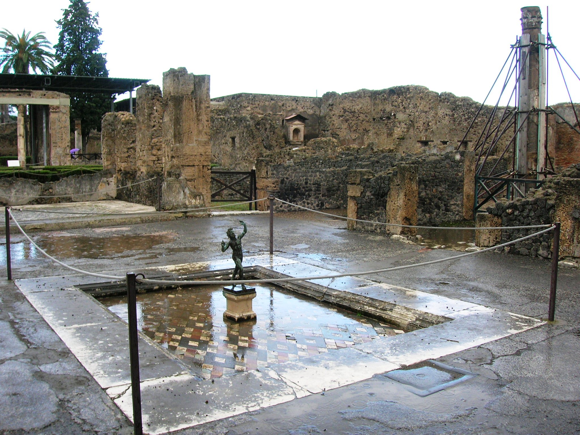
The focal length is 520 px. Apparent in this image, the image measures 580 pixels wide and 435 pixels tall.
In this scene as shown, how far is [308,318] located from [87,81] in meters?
25.1

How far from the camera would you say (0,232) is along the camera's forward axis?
401 inches

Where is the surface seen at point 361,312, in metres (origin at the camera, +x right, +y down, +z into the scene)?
(0.79, 1.05, 5.76)

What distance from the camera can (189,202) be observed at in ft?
42.3

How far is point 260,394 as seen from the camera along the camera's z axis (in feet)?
11.0

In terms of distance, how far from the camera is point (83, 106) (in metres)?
37.7

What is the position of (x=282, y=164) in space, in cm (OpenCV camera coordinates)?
(-22, -164, 1619)

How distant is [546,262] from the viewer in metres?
7.70

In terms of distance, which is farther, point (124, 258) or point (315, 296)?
point (124, 258)

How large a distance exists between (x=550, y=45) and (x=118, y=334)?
39.4 ft

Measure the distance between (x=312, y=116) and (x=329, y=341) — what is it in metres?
29.5

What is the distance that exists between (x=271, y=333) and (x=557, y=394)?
2.67 meters

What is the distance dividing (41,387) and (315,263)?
4876 mm

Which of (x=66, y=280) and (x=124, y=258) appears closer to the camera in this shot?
(x=66, y=280)

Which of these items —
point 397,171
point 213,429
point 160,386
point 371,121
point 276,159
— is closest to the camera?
point 213,429

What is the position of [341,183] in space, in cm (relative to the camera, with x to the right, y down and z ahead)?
(163, -108, 1659)

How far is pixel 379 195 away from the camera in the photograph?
1102 cm

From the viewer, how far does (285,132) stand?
103 ft

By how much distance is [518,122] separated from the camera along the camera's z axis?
12.5 metres

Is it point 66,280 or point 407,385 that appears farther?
point 66,280

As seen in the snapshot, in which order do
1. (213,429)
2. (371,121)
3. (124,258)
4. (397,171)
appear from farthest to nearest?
(371,121), (397,171), (124,258), (213,429)

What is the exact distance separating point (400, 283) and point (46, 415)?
455 cm

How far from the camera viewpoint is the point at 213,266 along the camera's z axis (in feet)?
24.5
